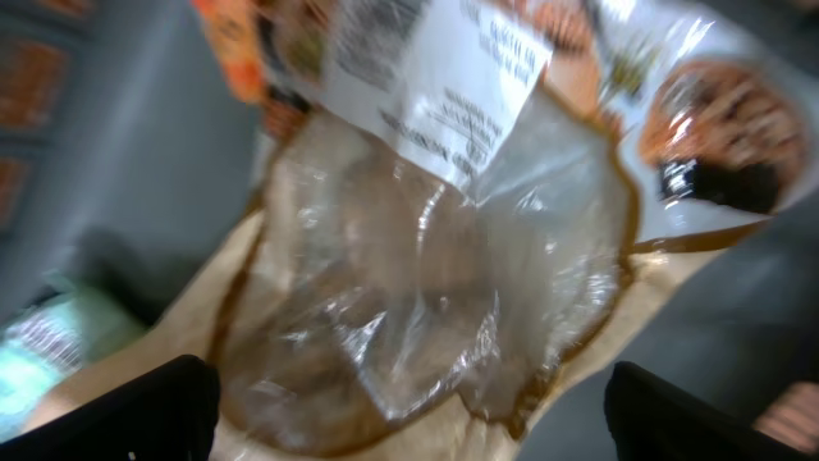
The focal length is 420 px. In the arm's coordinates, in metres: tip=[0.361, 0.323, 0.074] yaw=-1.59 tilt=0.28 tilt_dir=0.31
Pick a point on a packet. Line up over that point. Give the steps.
Packet: at (422, 295)
Going straight down, the gripper lands at: (421, 309)
Offset right in the image ~ 0.000 m
Offset up in the image ~ 0.005 m
Image right, in the arm's axes = (cos(yaw), sin(yaw)) = (cos(-1.59), sin(-1.59)) = (-0.019, -1.000)
Image up, in the arm's axes = (-sin(yaw), cos(yaw)) = (1.000, -0.019)
Move = offset right * image right + offset up * image up = 0.000 * (-0.019, -1.000) + 0.005 * (1.000, -0.019) = (0.005, 0.000) m
New position = tip + move = (0.361, 0.323) + (0.005, 0.000) = (0.366, 0.323) m
Distance to move = sqrt(0.005**2 + 0.000**2) = 0.005 m
Lined up before the move (within 0.02 m)? 0.005 < 0.02, so yes
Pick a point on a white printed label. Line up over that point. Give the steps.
White printed label: at (435, 77)
Going straight down, the gripper lands at: (421, 309)
Offset right in the image ~ 0.003 m
Offset up in the image ~ 0.072 m
Image right, in the arm's axes = (cos(yaw), sin(yaw)) = (cos(-1.59), sin(-1.59)) = (-0.019, -1.000)
Image up, in the arm's axes = (-sin(yaw), cos(yaw)) = (1.000, -0.019)
Move = offset right * image right + offset up * image up = 0.003 * (-0.019, -1.000) + 0.072 * (1.000, -0.019) = (0.072, -0.004) m
New position = tip + move = (0.361, 0.323) + (0.072, -0.004) = (0.433, 0.319) m
Distance to move = sqrt(0.072**2 + (-0.004)**2) = 0.072 m
Lined up before the move (within 0.02 m)? 0.072 >= 0.02, so no
